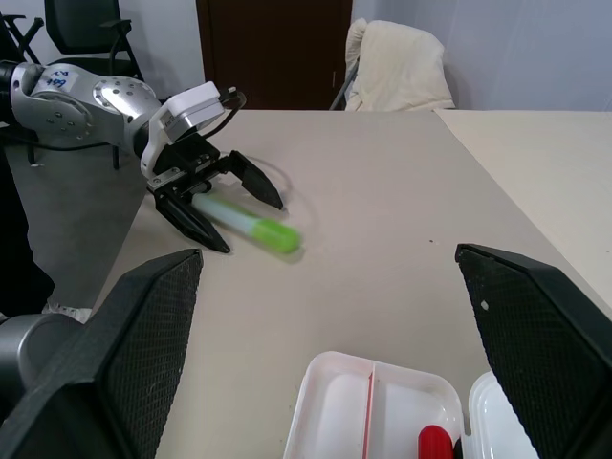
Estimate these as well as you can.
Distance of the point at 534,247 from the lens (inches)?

12.7in, roughly.

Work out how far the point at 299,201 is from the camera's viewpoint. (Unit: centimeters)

It's 36.9cm away.

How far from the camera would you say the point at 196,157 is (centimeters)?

It's about 33.1cm away.

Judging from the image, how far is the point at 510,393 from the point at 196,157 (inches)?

Roughly 12.0in.

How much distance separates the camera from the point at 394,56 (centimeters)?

101.7cm from the camera.

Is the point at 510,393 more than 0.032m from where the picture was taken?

Yes.

